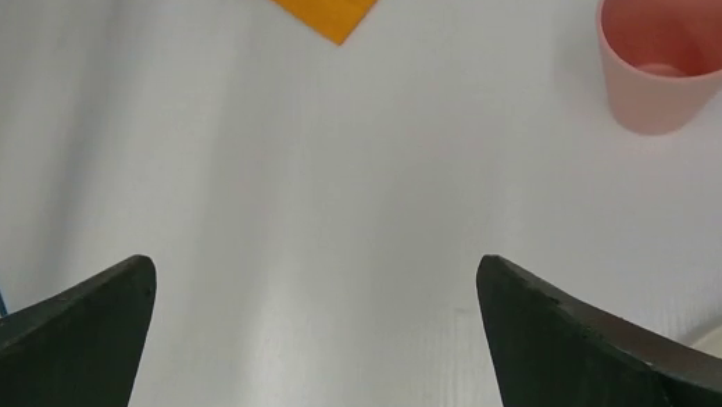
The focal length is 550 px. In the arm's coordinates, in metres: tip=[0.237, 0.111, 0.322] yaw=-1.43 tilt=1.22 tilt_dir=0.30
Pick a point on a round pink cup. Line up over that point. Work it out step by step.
Round pink cup: pixel (683, 15)
Spot straight below the gripper: (479, 326)
Gap right in the picture ≈ 0.157 m
Gap up in the picture ≈ 0.189 m
Picture right, in the arm's axes = (cos(yaw), sin(yaw)) = (cos(-1.43), sin(-1.43)) = (0.140, -0.990)
Picture up, in the arm's axes = (-sin(yaw), cos(yaw)) = (0.990, 0.140)
Move = gap right · picture right + gap up · picture up = 0.157 · (0.140, -0.990) + 0.189 · (0.990, 0.140) = (0.209, -0.129) m
New position = tip + move = (0.237, 0.111) + (0.209, -0.129) = (0.446, -0.018) m
Length of the move = √(0.209² + (-0.129)²) = 0.246 m
Lined up already (within 0.02 m)? 0.246 ≥ 0.02, so no
